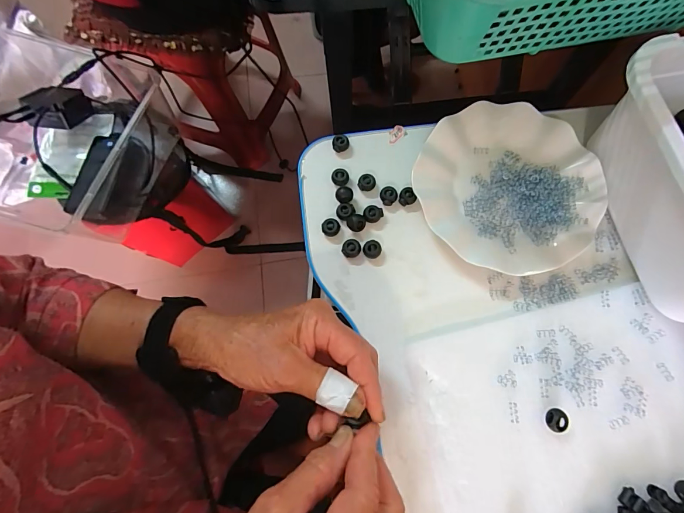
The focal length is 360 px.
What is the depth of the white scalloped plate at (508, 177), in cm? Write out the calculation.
Edge pixels: (412, 188), (607, 188)
Physical size ≈ 19.9 cm
Size in pixels = 607 - 412 = 195 px
Depth = focal length * physical size / size in pixels = 360 * 19.9 / 195 = 36.7 cm
